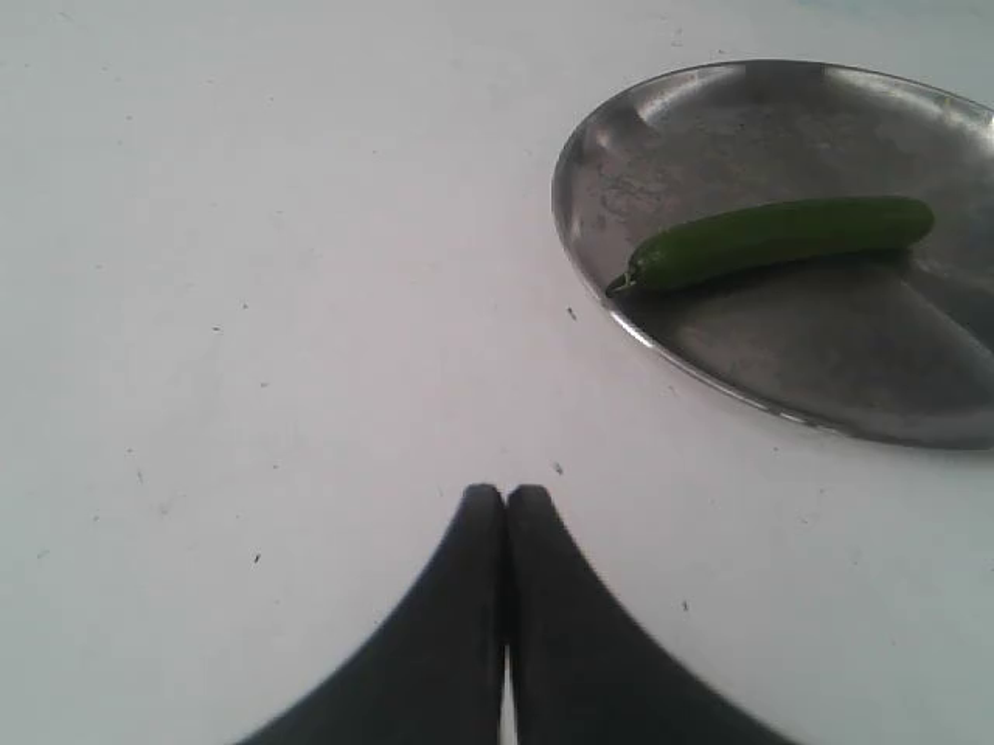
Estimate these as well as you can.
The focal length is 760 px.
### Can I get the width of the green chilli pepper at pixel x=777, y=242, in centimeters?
Best guess: 2.2 centimeters.

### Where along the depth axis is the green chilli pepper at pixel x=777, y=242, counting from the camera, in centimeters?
Its depth is about 27.0 centimeters.

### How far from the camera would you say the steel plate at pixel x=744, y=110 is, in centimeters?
36.6 centimeters, roughly.

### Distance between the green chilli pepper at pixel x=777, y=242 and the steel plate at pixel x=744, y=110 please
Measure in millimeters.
Straight line: 123 millimeters.

